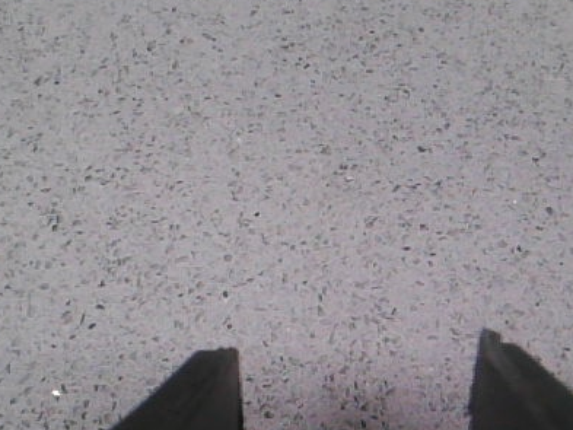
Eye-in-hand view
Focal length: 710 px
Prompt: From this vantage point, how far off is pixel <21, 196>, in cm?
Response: 26.3 cm

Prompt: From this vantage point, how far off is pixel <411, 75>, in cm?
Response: 28.8 cm

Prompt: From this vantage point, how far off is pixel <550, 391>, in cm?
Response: 9.5 cm

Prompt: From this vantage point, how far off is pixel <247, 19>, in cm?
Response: 30.2 cm

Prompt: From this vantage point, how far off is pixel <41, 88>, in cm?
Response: 28.6 cm

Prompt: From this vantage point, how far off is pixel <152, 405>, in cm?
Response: 9.8 cm

